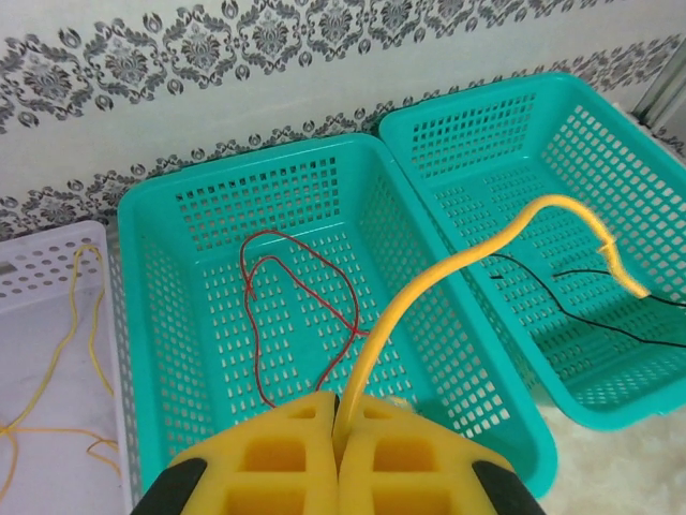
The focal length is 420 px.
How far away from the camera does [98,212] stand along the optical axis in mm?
440

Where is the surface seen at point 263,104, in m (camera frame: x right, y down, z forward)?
(-0.071, -0.152, 0.410)

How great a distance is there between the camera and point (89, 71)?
1.075ft

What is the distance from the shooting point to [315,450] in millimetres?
67

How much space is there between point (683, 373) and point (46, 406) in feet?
1.752

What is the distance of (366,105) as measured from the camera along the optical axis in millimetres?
458

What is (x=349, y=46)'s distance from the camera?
0.395 meters

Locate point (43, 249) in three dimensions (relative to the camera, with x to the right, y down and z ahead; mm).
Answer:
(-276, -11, 394)

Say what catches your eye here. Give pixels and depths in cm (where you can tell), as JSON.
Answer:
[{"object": "centre-frame teal basket", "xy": [289, 193], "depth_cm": 45.2}, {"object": "yellow cable", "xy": [450, 263]}]

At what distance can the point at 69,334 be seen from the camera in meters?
0.420

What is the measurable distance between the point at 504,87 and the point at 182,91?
35.0cm

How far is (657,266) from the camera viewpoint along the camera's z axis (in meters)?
0.445

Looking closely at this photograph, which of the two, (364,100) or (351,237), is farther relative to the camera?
(351,237)

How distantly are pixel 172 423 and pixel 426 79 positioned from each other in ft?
1.361

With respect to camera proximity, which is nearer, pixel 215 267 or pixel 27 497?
pixel 27 497

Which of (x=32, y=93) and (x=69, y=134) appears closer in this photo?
(x=32, y=93)

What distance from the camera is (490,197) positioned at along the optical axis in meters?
0.523

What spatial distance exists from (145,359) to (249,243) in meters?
0.193
